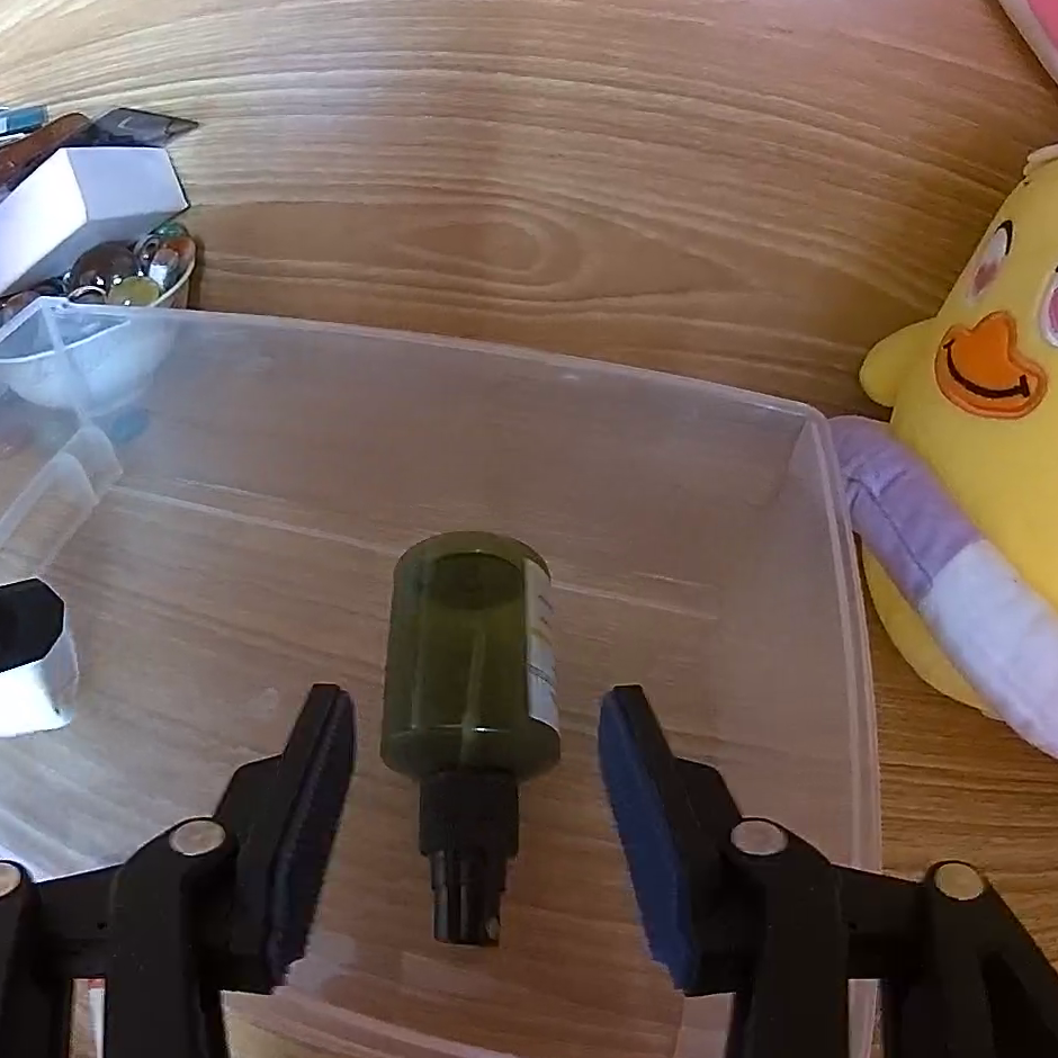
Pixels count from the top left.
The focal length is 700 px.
Estimate the dark green bottle's real width, not how big it looks in the image. Give it in mm. Roughly is fine. Tell me briefly.

Around 39 mm across.

Quick one: depth of the dark green bottle (mm)? Roughly is fine. Tell me briefly.

It's roughly 154 mm from the lens.

